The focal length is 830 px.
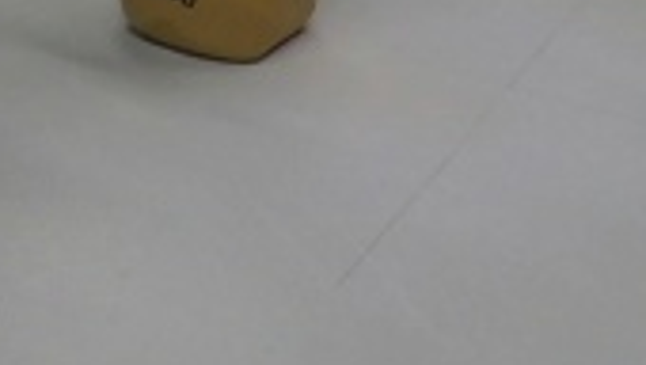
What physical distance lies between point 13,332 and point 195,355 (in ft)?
0.160

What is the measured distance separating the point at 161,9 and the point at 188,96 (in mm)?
44

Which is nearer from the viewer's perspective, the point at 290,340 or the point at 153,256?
the point at 290,340

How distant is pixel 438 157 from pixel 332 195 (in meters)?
0.043

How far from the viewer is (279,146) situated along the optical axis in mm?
287

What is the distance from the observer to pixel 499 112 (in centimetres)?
30.8

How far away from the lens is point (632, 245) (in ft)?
0.808

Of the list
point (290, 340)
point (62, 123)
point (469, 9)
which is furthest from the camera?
point (469, 9)

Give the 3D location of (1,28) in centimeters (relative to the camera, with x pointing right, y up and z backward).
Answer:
(-14.4, 6.9, -36.2)

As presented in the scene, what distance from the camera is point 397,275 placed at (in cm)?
23.5

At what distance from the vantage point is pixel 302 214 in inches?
10.11

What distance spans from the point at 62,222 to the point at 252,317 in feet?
0.236

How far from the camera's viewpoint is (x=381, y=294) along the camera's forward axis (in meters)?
0.228

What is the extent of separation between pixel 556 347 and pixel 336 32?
0.191 meters

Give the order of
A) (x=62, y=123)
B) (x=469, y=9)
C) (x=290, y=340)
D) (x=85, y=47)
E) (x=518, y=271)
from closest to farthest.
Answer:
(x=290, y=340), (x=518, y=271), (x=62, y=123), (x=85, y=47), (x=469, y=9)

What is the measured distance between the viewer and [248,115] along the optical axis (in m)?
0.304

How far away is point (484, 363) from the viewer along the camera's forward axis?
0.685ft

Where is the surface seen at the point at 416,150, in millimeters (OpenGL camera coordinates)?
(32, 12, -287)

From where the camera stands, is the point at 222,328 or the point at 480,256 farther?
the point at 480,256

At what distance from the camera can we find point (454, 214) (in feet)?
0.846

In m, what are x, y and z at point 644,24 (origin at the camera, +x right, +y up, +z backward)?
(0.145, 0.072, -0.372)

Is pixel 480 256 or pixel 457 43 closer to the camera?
pixel 480 256

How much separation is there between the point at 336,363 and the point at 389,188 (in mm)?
76
